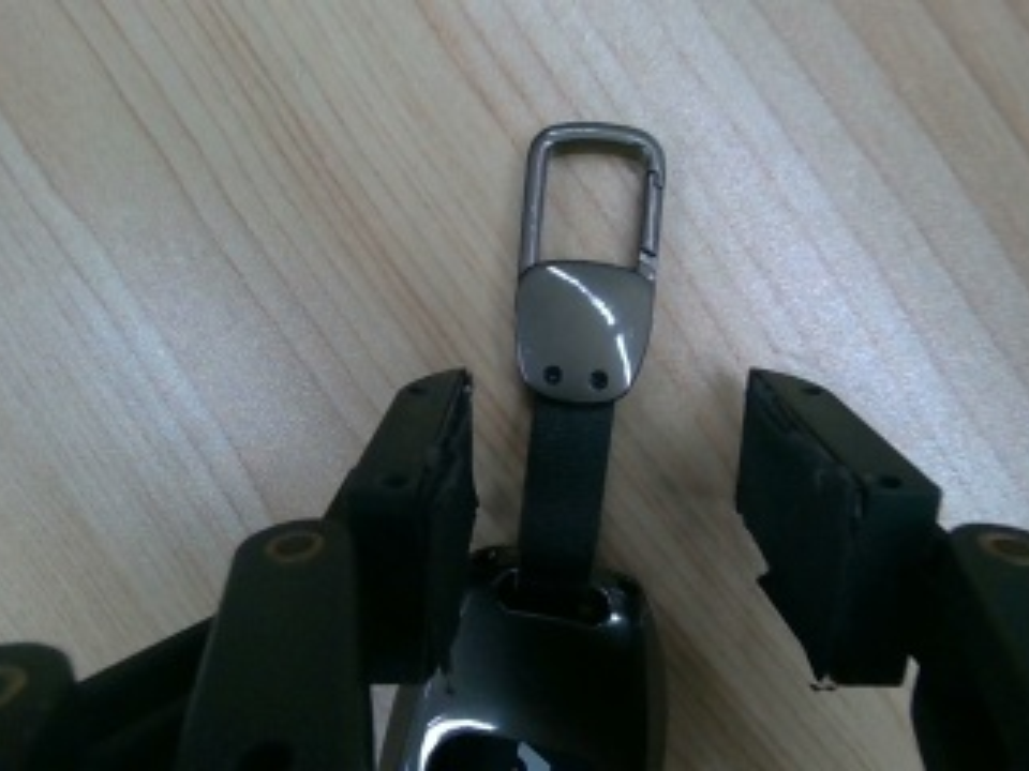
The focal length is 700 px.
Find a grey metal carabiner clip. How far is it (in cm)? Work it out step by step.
Position in the image: (586, 300)
Edge pixels: (575, 399), (599, 124)
Apparent span = √((599 − 575)² + (399 − 124)²) = 276 px
Actual span ≈ 4.2 cm
Distance = focal length × actual span ÷ apparent span = 700 × 4.2 ÷ 276 = 10.7 cm
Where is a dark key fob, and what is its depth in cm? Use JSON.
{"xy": [541, 698], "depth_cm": 9.7}
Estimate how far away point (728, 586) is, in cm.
11.3
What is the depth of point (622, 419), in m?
0.112
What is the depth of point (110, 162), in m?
0.115
